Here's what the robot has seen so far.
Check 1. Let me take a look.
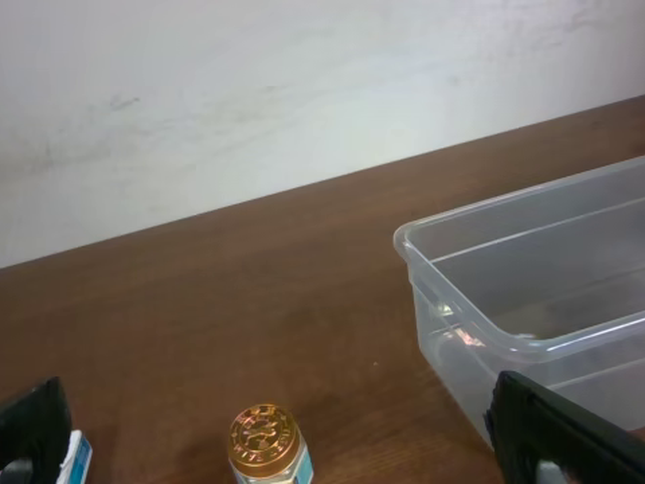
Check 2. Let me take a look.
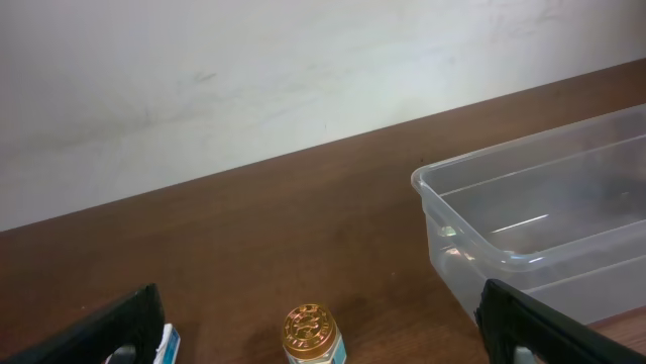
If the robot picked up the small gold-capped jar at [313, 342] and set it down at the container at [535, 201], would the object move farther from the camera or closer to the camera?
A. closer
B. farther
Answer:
B.
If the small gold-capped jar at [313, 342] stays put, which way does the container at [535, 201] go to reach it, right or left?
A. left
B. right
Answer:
A.
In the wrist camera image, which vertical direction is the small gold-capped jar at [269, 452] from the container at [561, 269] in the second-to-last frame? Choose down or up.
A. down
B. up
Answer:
A.
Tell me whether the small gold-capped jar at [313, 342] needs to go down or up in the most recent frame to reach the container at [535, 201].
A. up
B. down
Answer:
A.
